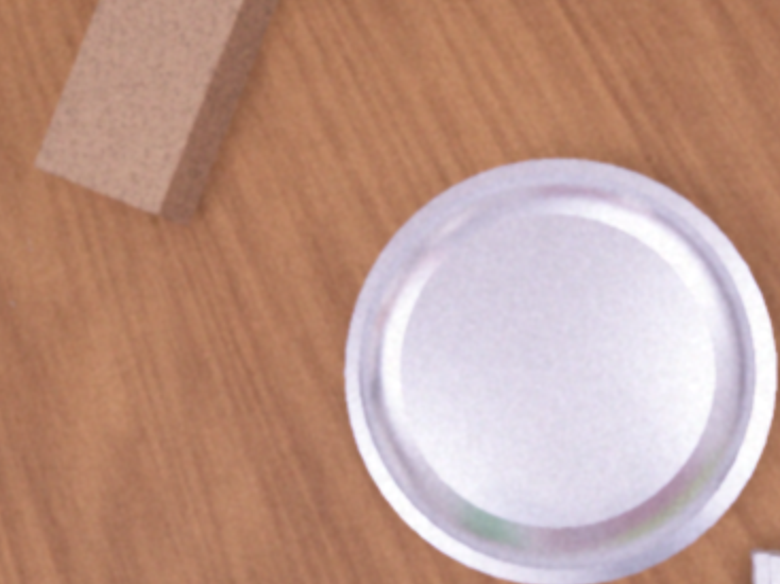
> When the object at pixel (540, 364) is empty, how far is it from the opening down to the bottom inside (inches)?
0.5
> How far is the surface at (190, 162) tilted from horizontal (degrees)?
89
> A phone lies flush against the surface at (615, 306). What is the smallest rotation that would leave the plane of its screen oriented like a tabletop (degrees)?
0
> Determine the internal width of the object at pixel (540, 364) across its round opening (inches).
4.9
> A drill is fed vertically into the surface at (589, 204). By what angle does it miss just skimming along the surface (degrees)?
62
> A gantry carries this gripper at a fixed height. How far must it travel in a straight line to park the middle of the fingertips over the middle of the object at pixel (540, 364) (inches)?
2.2
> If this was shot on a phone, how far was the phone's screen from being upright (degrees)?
67
